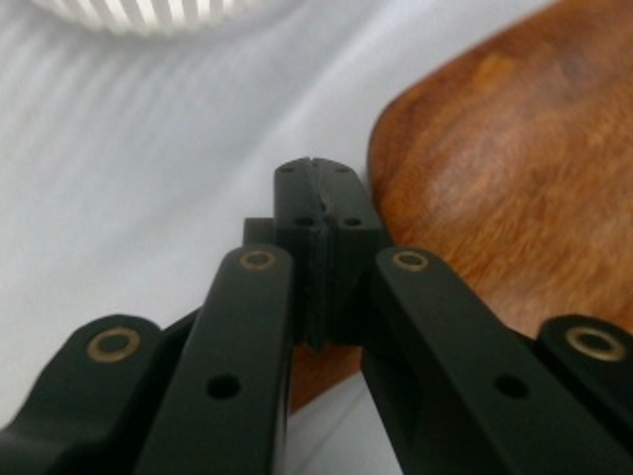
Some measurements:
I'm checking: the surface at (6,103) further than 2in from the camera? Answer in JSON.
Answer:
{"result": true}
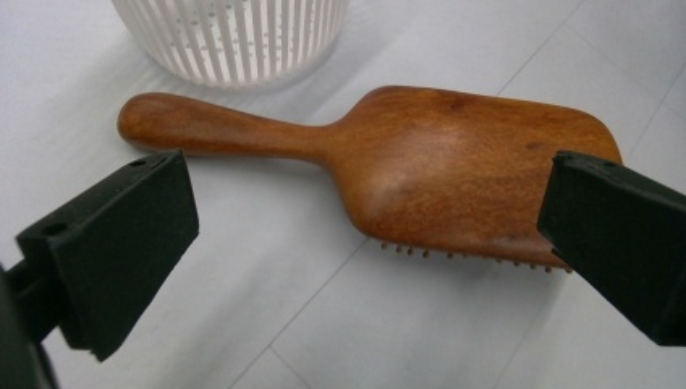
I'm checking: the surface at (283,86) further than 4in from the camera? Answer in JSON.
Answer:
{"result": true}
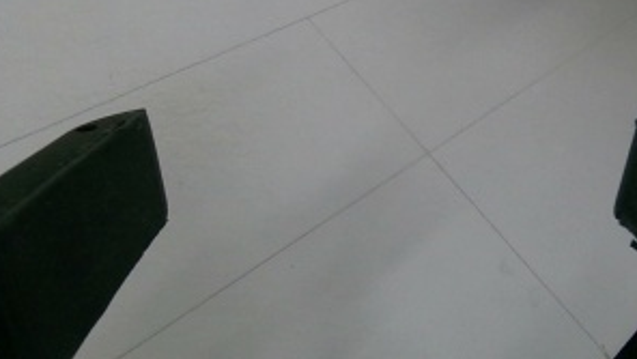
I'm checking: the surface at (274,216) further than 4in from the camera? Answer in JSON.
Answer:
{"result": true}
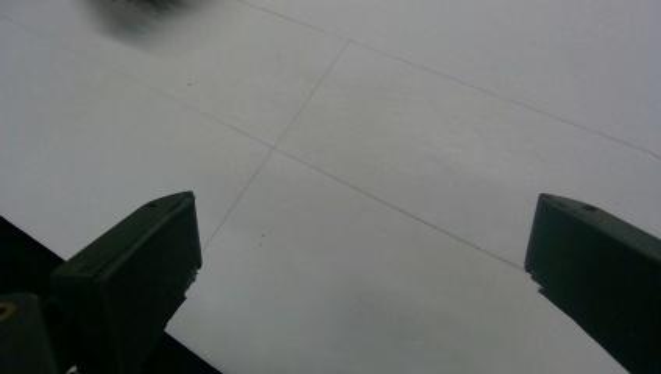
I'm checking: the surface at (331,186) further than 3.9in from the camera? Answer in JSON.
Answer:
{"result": true}
